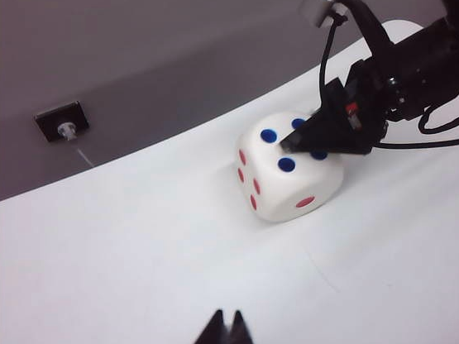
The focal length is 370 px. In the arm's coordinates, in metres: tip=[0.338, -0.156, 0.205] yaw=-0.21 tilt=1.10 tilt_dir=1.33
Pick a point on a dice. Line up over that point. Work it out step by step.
Dice: pixel (285, 177)
Where the gripper would land: below the picture
Offset right in the picture: about 0.038 m
Offset up in the picture: about 0.167 m
Picture right, in the arm's axes = (cos(yaw), sin(yaw)) = (cos(-0.21), sin(-0.21)) = (0.978, -0.208)
Picture up, in the arm's axes = (-sin(yaw), cos(yaw)) = (0.208, 0.978)
Move = offset right * picture right + offset up * picture up = 0.038 * (0.978, -0.208) + 0.167 * (0.208, 0.978) = (0.072, 0.155) m
Target = tip + move = (0.338, -0.156) + (0.072, 0.155) = (0.410, -0.001) m
Distance to move = sqrt(0.072^2 + 0.155^2) = 0.171 m
Already lined up (within 0.02 m)? 0.171 >= 0.02, so no
